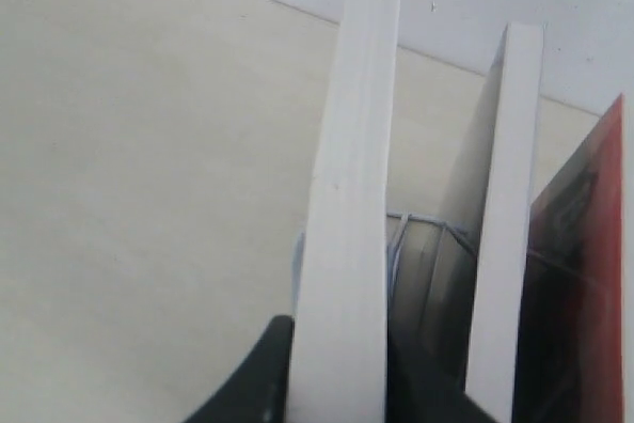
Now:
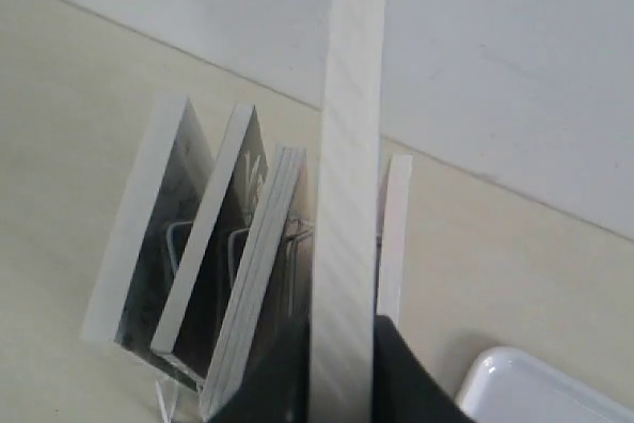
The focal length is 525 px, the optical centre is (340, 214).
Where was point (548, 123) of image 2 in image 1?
out of view
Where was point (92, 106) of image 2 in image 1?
[153, 70]
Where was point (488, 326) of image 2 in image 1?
out of view
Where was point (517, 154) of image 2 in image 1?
out of view
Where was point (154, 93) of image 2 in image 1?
[234, 50]
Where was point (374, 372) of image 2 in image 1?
on the gripper
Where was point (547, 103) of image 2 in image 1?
out of view
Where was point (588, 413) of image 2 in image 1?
out of view
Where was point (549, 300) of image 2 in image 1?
out of view
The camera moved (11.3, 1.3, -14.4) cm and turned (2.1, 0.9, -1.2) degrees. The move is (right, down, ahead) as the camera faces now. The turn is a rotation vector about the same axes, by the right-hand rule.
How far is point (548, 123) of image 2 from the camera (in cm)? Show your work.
Same point in image 1: out of view, so can't triangulate
Depth by eye ≈ 41.1 cm
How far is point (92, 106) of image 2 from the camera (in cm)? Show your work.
Same point in image 1: (153, 70)
Lens distortion: small
Without the rotation = (153, 70) rotated by (-2.1, -0.9, 1.2) degrees = (148, 86)
Parallax in x = 148 - 92 = 56 px
Pixels from centre = 148 - 340 = -192 px
Depth = (focal length · move right - pixels from centre · move ahead) / parallax = (525 · 11.3 - (-192) · (-14.4)) / 56 = (5932.5 - 2764.8) / 56 = 3167.7 / 56 = 56.6 cm
